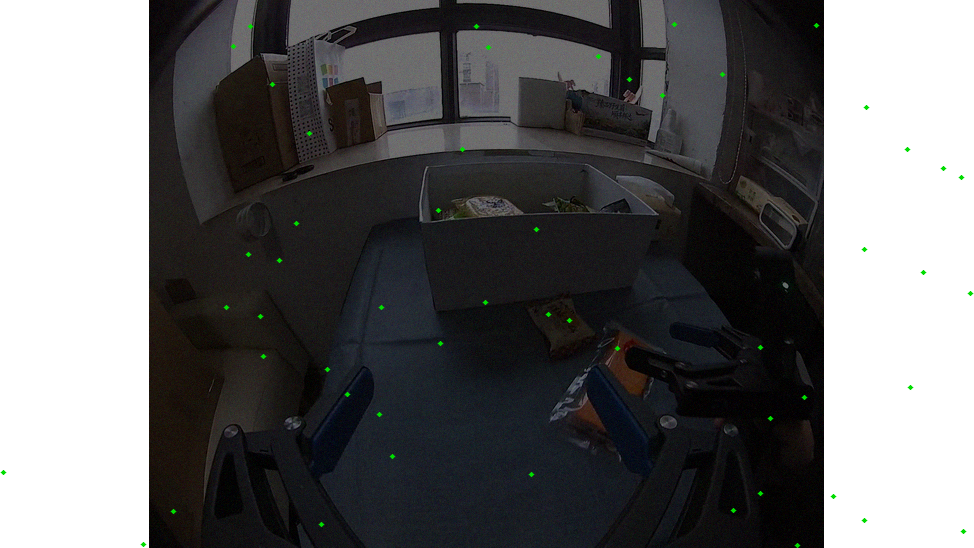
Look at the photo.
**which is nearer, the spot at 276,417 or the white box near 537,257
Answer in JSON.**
{"answer": "white box near 537,257"}

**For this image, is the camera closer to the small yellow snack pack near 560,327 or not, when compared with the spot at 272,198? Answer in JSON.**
{"answer": true}

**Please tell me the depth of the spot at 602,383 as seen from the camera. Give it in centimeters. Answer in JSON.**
{"answer_cm": 9.5}

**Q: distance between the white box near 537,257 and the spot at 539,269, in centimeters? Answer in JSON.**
{"answer_cm": 1.8}

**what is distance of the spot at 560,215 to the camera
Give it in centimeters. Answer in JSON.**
{"answer_cm": 24.3}

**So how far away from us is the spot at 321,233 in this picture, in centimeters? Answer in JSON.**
{"answer_cm": 48.1}

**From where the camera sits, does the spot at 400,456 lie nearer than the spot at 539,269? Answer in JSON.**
{"answer": true}

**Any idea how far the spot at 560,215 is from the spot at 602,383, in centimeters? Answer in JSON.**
{"answer_cm": 19.0}

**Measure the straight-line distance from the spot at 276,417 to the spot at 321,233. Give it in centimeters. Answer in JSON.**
{"answer_cm": 51.2}

